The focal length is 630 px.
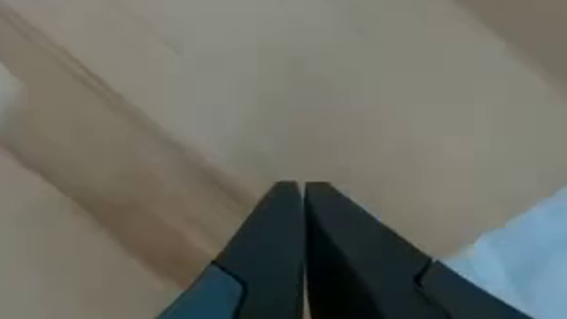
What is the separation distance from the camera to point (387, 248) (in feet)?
0.264

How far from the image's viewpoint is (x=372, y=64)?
0.124 m

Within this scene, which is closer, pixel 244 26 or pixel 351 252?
pixel 351 252

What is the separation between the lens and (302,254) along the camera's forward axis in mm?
80

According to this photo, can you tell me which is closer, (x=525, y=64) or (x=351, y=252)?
(x=351, y=252)

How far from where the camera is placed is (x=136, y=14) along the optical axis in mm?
124

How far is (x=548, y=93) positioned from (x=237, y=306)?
0.085 metres

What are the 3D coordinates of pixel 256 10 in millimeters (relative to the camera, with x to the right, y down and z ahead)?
(-5, -30, 124)

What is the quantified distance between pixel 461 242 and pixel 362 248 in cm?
5.2

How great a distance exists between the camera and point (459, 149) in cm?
12.5

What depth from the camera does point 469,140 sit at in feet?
0.408

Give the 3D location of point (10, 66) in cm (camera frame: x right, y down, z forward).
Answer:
(-5.6, -1.9, 12.5)

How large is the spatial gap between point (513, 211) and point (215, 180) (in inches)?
2.29

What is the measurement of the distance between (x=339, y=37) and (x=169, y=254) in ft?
0.180

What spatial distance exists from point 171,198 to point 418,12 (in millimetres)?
61

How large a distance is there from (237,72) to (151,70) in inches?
0.67

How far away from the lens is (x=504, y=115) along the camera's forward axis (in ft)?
0.407

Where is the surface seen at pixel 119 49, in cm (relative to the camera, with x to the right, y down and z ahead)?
(-3.3, -2.2, 12.5)

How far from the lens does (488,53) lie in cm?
12.3

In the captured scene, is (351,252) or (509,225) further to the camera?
(509,225)

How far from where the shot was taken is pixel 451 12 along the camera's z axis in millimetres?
123
